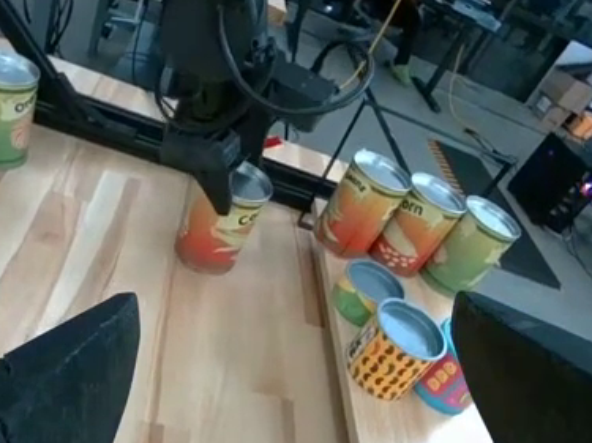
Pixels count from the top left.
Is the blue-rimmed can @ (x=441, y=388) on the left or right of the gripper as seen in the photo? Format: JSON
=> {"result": "right"}
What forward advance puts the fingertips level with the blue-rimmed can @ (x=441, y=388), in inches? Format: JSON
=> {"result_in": 10}
